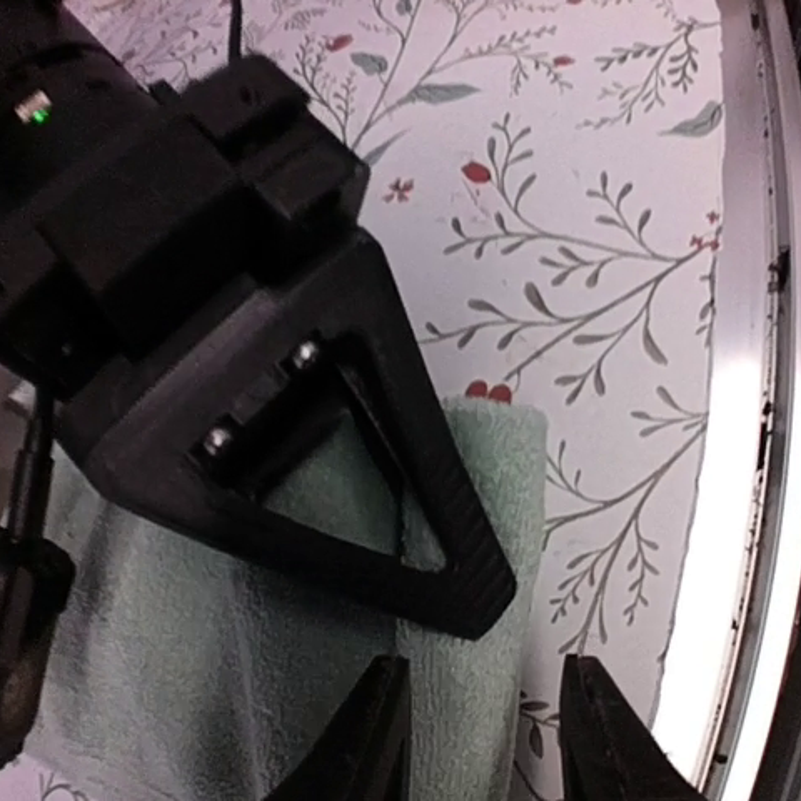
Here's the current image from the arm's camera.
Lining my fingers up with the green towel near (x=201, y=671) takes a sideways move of 7 centimeters left.
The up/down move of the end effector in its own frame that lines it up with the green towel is 3 centimeters down.
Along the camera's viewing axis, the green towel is 12 centimeters out.
